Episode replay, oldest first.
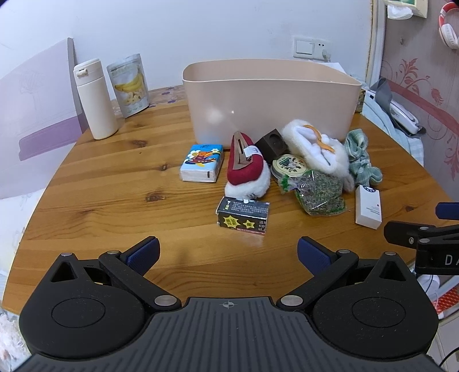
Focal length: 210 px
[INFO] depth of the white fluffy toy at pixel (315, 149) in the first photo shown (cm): 24
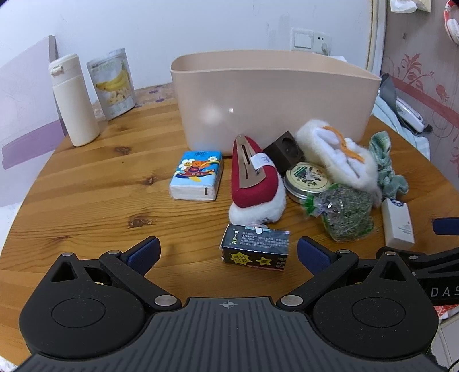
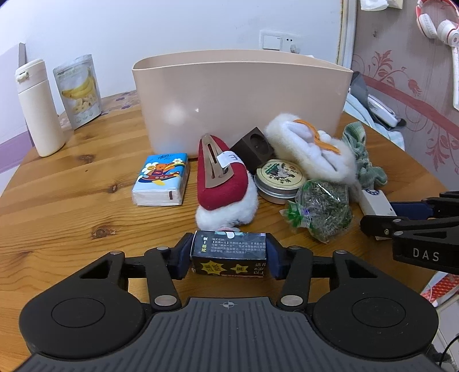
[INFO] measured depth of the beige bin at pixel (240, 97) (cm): 21
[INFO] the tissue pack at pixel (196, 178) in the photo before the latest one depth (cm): 22
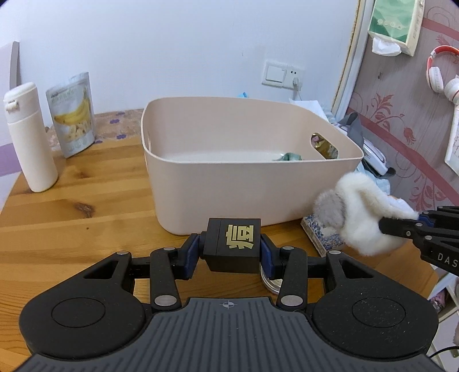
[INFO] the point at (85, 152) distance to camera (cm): 37
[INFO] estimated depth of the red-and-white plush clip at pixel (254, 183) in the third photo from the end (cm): 17
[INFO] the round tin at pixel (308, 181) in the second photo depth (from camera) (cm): 21
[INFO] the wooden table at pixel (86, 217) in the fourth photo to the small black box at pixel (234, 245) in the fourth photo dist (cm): 24
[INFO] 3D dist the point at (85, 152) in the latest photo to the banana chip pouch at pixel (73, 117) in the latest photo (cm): 8
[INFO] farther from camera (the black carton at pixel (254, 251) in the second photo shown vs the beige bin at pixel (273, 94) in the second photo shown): beige bin
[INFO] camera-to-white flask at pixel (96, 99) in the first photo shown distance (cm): 35
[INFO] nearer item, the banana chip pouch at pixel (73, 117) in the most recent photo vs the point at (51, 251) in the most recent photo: point at (51, 251) in the most recent photo
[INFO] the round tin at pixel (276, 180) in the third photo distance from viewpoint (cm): 20
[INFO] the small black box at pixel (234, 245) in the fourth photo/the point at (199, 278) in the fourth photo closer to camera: small black box at pixel (234, 245) in the fourth photo
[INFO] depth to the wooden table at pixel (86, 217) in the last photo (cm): 25
